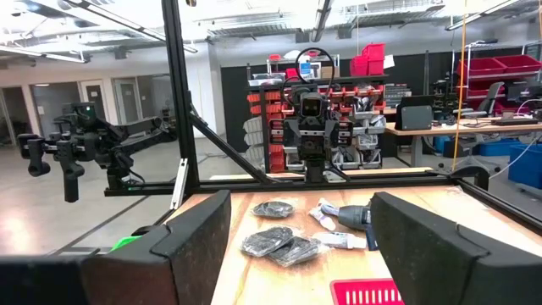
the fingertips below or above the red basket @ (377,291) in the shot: above
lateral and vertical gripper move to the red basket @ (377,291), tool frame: 10.2cm right, then 18.5cm down
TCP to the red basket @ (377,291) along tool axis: 12.4cm
